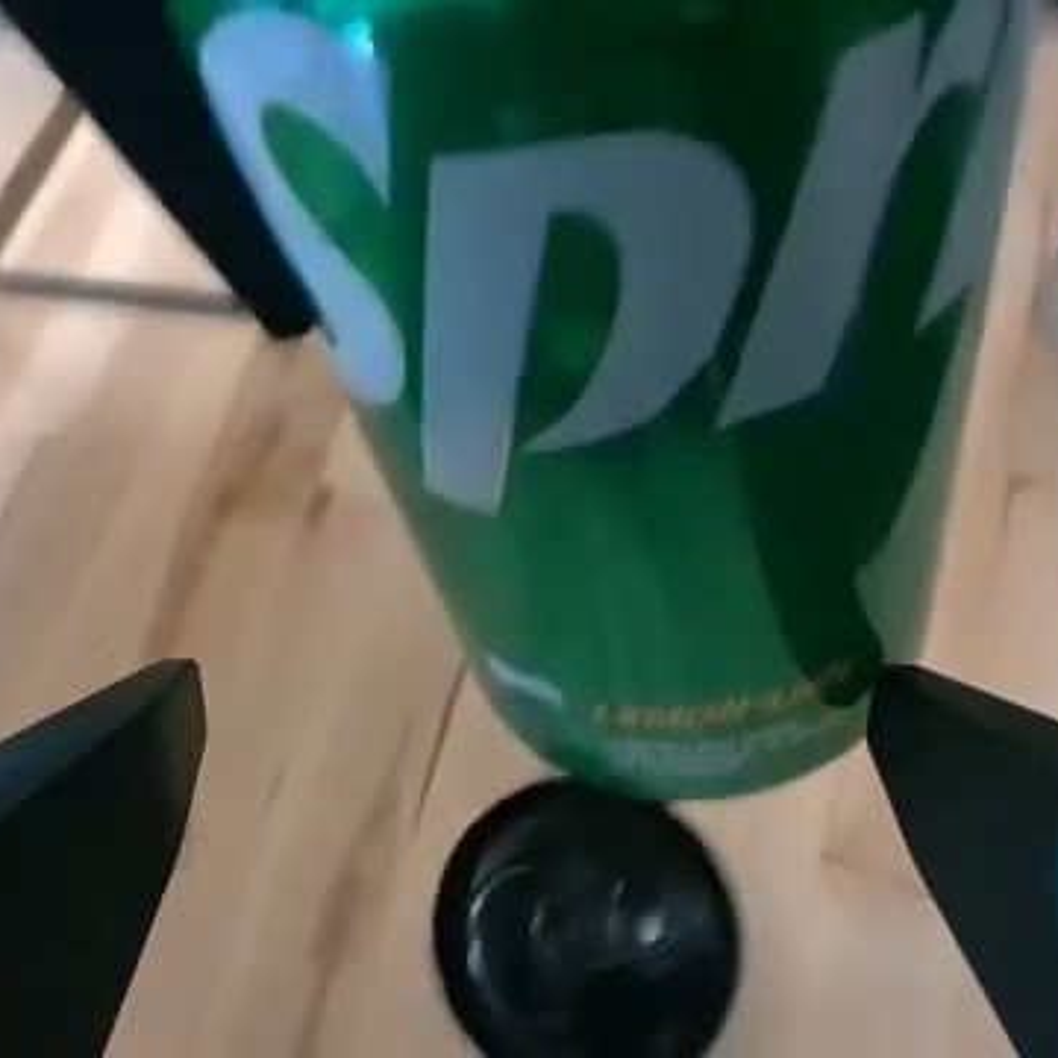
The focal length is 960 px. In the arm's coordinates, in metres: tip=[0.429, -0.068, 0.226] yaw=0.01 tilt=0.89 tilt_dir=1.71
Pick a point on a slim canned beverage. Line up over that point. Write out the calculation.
Slim canned beverage: at (636, 483)
Spot straight below the gripper: (540, 704)
Error right in the image ≈ 0.011 m
Error up in the image ≈ 0.000 m
Image right, in the arm's axes = (cos(yaw), sin(yaw)) = (cos(0.01), sin(0.01)) = (1.000, 0.010)
Image up, in the arm's axes = (-sin(yaw), cos(yaw)) = (-0.010, 1.000)
Move = error right × image right + error up × image up = 0.011 × (1.000, 0.010) + 0.000 × (-0.010, 1.000) = (0.011, 0.000) m
New position = tip + move = (0.429, -0.068) + (0.011, 0.000) = (0.440, -0.068) m
Length of the move = √(0.011² + 0.000²) = 0.011 m
Lined up already (within 0.02 m)? 0.011 < 0.02, so yes
